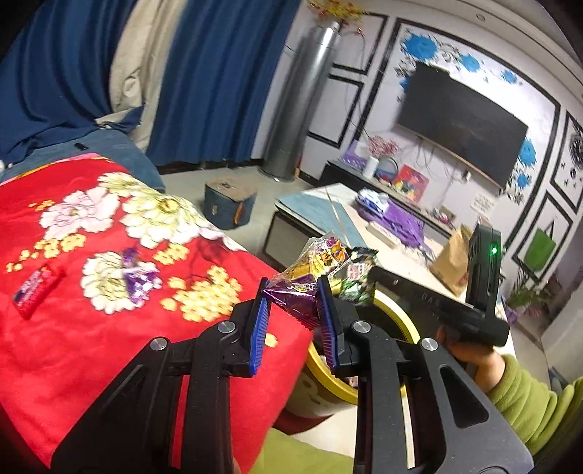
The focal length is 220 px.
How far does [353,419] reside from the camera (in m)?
0.552

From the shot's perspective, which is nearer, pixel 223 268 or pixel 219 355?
pixel 219 355

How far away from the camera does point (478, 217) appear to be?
5.181 feet

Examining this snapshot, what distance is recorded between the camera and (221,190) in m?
1.275

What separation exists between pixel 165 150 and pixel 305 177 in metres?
1.608

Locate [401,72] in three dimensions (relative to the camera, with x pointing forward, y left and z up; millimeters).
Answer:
(1634, -1109, 1618)

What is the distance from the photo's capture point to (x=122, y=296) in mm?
197

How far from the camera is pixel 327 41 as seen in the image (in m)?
1.643

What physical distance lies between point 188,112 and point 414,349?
6.477 feet

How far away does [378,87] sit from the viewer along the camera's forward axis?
1.827 metres

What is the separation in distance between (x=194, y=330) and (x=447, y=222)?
2131 mm

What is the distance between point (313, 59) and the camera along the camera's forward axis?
1.772 metres

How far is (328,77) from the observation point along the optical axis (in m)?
2.070

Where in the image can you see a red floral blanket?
(73, 350)

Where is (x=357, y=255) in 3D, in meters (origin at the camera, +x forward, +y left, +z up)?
(0.268, -0.081, -0.029)

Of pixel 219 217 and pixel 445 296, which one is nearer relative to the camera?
pixel 445 296

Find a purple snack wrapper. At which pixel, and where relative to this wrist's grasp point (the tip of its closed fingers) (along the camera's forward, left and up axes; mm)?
[300,300], offset (-18, -5, 0)

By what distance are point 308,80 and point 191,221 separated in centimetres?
219.5
